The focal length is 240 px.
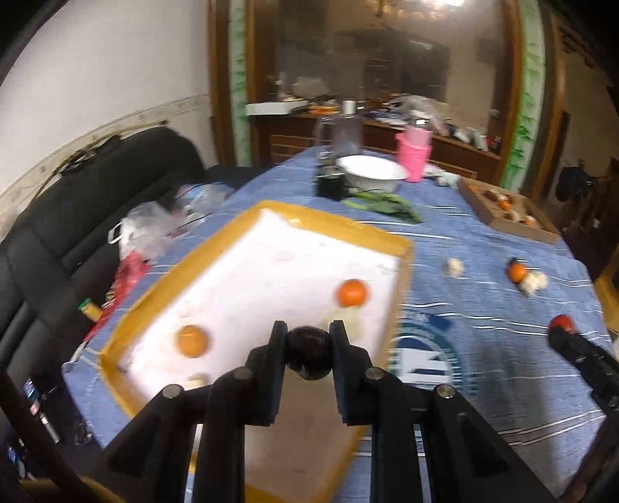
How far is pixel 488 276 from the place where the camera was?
0.954ft

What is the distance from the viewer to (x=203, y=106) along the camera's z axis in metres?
1.17

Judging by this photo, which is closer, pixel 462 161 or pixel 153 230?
pixel 153 230

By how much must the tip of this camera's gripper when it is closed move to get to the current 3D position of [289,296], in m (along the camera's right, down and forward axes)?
(-0.019, 0.000, 0.135)

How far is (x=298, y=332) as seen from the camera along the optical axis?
11.1 cm

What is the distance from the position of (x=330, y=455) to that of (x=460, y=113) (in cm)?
140.7

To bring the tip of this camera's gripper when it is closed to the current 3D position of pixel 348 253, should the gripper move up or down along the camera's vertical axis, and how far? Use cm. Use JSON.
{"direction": "up", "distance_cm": 5.3}

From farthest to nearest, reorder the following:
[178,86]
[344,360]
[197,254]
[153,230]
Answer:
[178,86], [153,230], [197,254], [344,360]

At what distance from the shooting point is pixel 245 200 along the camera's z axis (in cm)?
42.0

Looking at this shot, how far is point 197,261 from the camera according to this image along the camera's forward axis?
0.865ft

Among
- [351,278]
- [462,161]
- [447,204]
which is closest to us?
[351,278]

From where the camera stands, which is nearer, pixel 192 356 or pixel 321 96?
pixel 192 356

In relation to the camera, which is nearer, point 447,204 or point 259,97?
point 447,204

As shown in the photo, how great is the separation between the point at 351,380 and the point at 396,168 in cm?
50.5

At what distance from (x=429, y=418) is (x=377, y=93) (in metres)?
1.27

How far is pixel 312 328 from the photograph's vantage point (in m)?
0.11

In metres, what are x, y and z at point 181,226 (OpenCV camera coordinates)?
(-0.411, -0.132, 0.694)

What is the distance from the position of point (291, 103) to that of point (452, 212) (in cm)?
85.6

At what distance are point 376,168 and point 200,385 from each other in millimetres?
524

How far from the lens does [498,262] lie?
317 mm

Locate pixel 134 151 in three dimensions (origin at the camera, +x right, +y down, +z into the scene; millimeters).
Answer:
(-723, -482, 712)

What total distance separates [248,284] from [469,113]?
1338 millimetres

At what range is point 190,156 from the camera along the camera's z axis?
1002 mm

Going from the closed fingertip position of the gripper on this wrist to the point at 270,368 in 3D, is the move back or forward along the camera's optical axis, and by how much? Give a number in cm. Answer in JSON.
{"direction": "back", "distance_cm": 4.7}

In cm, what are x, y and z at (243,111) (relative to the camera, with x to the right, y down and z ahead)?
(-37.0, -89.7, 113.3)

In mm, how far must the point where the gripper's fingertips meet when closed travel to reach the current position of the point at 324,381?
93

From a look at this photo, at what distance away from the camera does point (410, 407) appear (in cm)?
6.4
